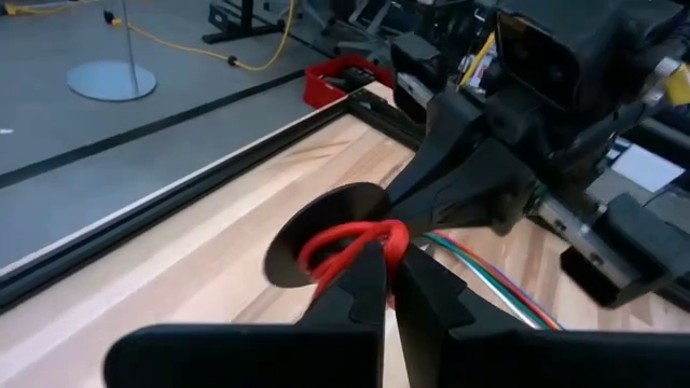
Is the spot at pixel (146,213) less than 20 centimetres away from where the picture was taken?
Nope.

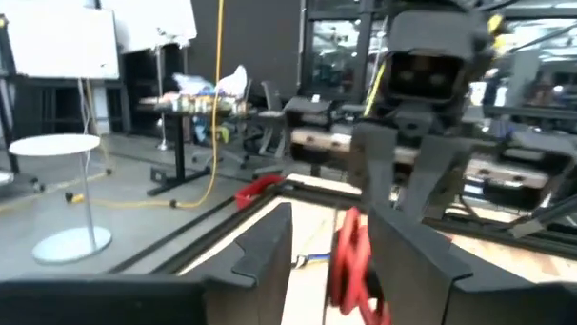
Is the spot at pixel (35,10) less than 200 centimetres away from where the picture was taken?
Nope.

